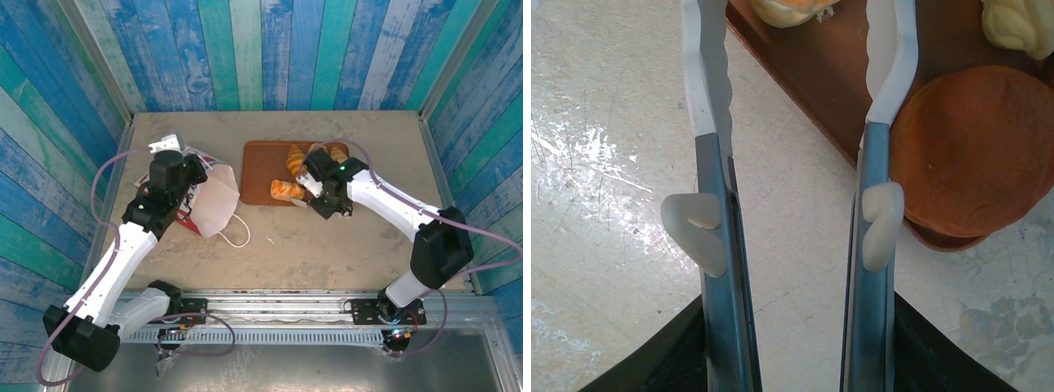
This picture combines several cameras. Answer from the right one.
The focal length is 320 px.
Is the round roll at column 972, row 156 left or right of the robot hand?
Answer: right
Along the approach direction, how far is the pale bun at column 1020, row 25 past the fingertips?
Answer: 0.106 m
How much up or down, in gripper terms, separates the jaws' aim from the pale bun at column 1020, row 25?
Answer: up: 0.075 m
Is the pale bun at column 1020, row 25 left or right of the gripper, and by how much?
Answer: right: 0.108 m
How much more forward travel do the fingers need to be level with the round roll at column 972, row 156?
Answer: 0.069 m
Which vertical adjustment, up or down in the camera picture, aims the jaws straight at the round roll at column 972, row 156?
Answer: up
